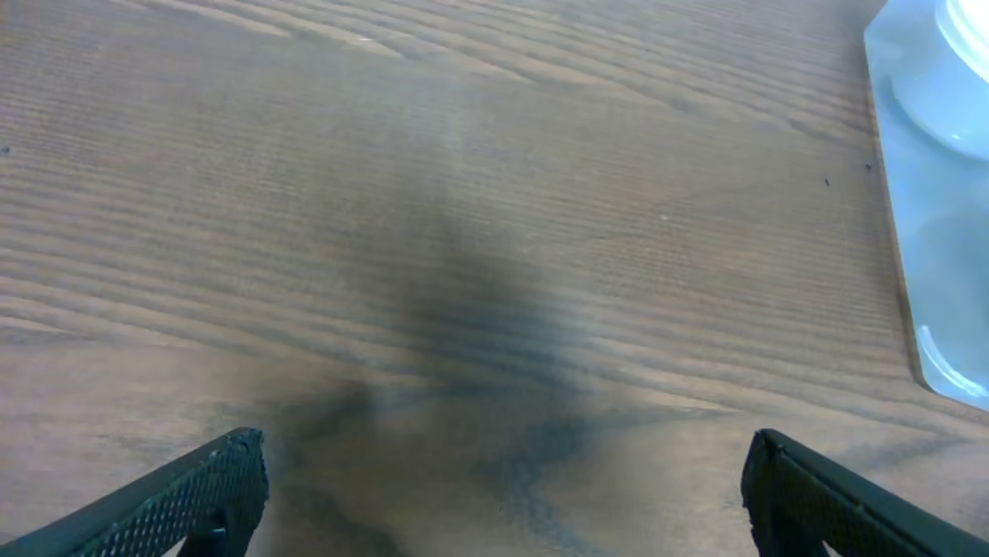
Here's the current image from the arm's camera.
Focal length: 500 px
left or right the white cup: Right.
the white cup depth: 0.299 metres.
